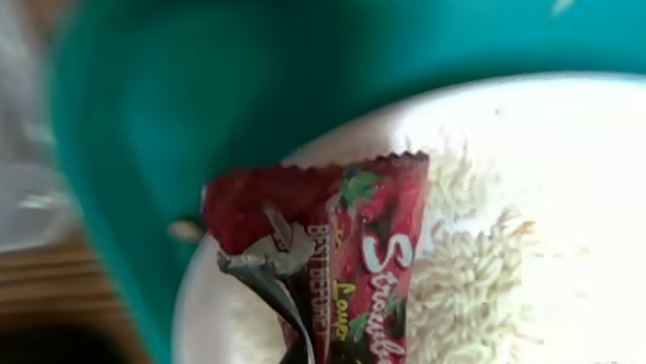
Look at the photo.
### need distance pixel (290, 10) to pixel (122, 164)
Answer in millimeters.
62

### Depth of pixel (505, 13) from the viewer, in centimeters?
10.1

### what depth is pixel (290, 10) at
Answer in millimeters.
106

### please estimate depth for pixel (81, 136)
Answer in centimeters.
11.7

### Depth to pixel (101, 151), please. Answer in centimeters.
12.1

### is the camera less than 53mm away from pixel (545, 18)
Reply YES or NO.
NO.

